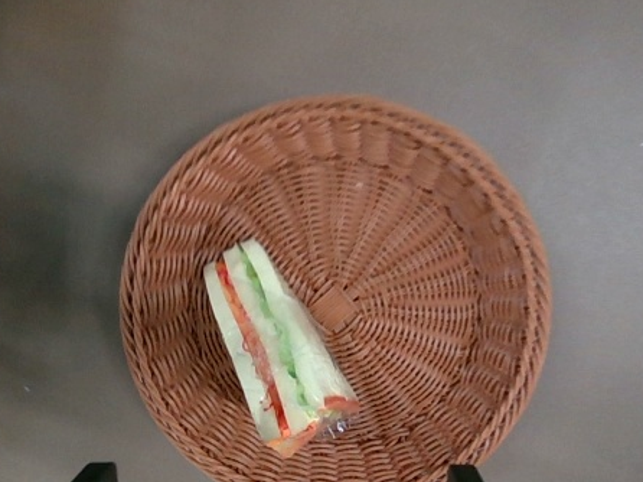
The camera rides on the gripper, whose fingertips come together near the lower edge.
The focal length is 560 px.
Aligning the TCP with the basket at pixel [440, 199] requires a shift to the right.
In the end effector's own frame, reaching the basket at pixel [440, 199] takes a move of 0.094 meters right, 0.078 meters up and 0.253 meters forward.
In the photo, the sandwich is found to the left of the gripper.
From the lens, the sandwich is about 0.345 meters away.
